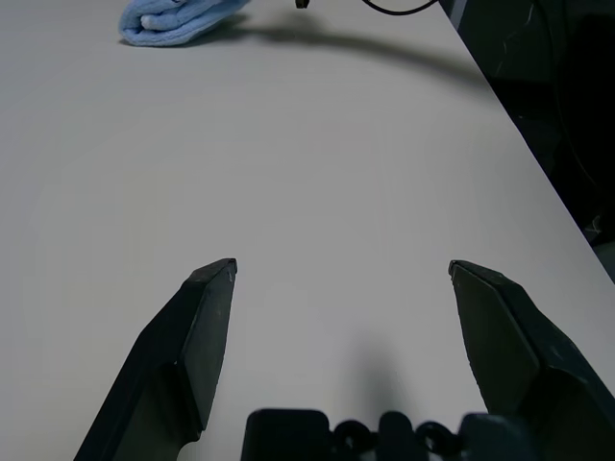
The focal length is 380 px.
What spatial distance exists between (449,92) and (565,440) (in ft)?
1.277

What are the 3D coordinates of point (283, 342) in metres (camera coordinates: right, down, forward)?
(-0.011, 0.052, 0.181)

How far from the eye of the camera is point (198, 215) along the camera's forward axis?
23.8 cm

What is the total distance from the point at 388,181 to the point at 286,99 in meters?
0.145

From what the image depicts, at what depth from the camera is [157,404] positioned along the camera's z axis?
2.77 inches

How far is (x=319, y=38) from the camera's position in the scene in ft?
1.597

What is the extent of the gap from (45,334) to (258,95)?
0.885 feet

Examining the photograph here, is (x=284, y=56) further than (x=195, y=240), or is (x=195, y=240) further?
(x=284, y=56)

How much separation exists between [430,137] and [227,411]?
0.887 ft

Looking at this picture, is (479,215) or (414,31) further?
(414,31)

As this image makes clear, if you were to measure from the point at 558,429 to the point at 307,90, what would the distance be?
14.07 inches

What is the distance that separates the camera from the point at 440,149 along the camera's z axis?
1.035 feet

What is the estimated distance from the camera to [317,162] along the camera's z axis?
0.945 ft

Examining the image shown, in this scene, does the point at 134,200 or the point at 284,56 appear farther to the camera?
the point at 284,56

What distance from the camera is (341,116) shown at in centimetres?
34.4

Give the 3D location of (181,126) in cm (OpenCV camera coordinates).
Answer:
(-10.5, -8.9, 31.6)

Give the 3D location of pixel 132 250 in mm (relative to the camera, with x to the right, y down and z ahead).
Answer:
(-99, 10, 215)

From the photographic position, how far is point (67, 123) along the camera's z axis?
0.310m

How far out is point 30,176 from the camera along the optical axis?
25.9cm

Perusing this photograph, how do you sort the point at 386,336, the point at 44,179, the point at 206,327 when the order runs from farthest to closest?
the point at 44,179, the point at 386,336, the point at 206,327

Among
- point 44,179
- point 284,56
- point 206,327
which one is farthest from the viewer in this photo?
point 284,56

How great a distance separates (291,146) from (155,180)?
0.106 metres

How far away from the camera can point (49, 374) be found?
0.163m
